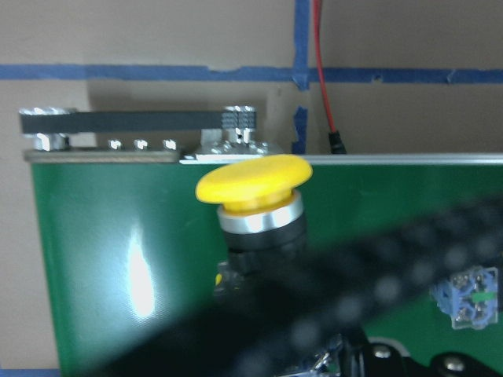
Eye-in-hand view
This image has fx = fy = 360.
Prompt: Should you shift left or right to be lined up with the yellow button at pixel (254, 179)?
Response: Left.

